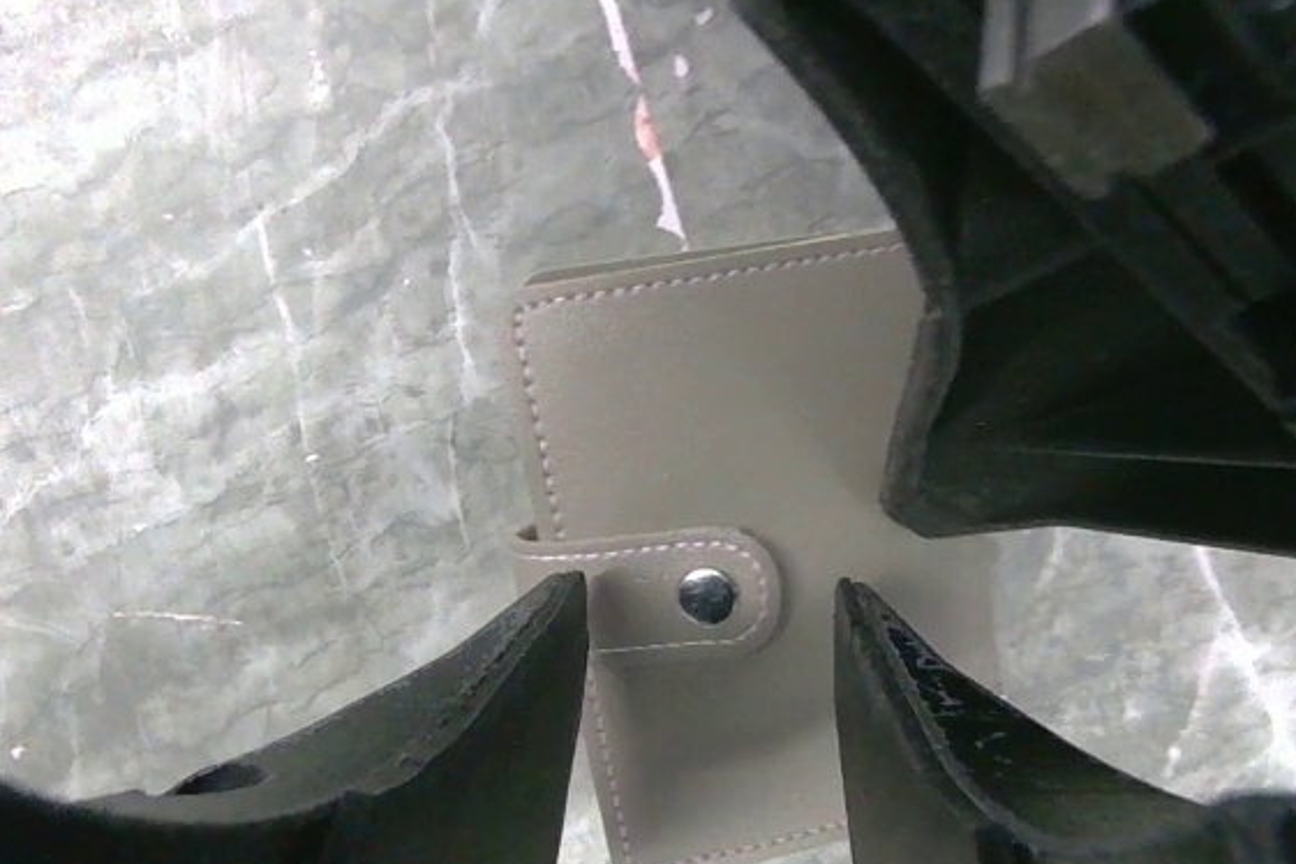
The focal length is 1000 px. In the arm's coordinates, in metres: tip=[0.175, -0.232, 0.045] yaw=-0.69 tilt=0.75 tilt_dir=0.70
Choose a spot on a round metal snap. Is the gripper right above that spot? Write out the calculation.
Round metal snap: at (708, 594)
Where the gripper would land: (700, 577)
Offset right in the image ≈ 0.001 m
Offset up in the image ≈ -0.003 m
Image right, in the arm's axes = (cos(yaw), sin(yaw)) = (cos(-0.69), sin(-0.69)) = (0.771, -0.637)
Image up, in the arm's axes = (-sin(yaw), cos(yaw)) = (0.637, 0.771)
Move = offset right × image right + offset up × image up = 0.001 × (0.771, -0.637) + (-0.003) × (0.637, 0.771) = (-0.001, -0.003) m
Target = tip + move = (0.175, -0.232) + (-0.001, -0.003) = (0.174, -0.235) m
Distance to move = √((-0.001)² + (-0.003)²) = 0.003 m
Lined up (within 0.02 m)? 0.003 < 0.02, so yes
